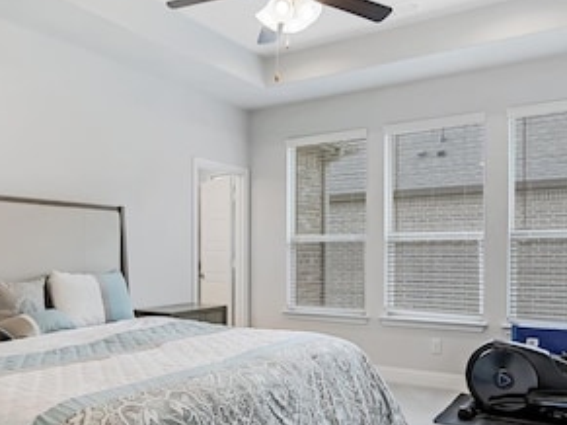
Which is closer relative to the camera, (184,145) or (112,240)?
(112,240)

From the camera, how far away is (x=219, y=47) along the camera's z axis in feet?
16.2

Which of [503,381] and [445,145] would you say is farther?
[445,145]

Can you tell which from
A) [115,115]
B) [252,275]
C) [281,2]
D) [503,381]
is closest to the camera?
[281,2]

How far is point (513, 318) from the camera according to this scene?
475 centimetres

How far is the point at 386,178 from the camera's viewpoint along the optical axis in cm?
542

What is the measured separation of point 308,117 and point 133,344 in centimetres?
351

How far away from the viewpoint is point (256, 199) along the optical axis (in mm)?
6132

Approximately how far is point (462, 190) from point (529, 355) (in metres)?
1.73

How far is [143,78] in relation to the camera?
193 inches

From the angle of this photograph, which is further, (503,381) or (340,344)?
(503,381)

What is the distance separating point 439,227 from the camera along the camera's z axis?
519cm

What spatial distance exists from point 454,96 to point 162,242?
9.36 ft

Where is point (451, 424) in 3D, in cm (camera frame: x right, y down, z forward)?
(114, 146, 388)

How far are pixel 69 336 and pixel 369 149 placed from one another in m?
3.36

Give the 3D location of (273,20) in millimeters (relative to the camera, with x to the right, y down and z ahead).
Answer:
(-58, -958, 2991)

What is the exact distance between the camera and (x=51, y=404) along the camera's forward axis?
1759 mm

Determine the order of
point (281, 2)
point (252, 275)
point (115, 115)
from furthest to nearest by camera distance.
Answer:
point (252, 275) → point (115, 115) → point (281, 2)

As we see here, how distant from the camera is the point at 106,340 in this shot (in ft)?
10.0

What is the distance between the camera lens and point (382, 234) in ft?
17.7

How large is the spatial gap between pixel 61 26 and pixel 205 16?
3.59 feet

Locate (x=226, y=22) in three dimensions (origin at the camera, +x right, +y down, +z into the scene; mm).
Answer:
(-459, -1483, 4655)

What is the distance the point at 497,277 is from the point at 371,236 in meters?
1.19
